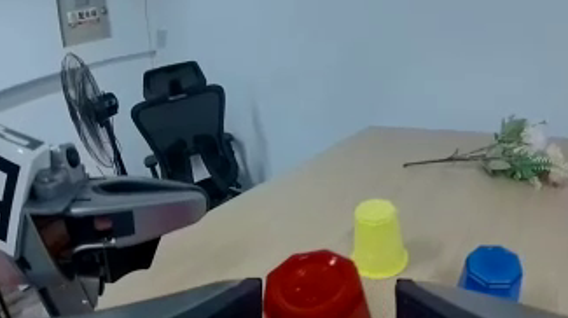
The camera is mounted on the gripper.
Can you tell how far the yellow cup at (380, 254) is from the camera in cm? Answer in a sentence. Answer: The yellow cup at (380, 254) sits about 29.5 centimetres away.
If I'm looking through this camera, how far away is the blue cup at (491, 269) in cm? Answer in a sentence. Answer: The camera is 18.5 centimetres from the blue cup at (491, 269).
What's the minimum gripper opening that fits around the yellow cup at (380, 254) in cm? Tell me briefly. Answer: Probably around 5.4 centimetres.
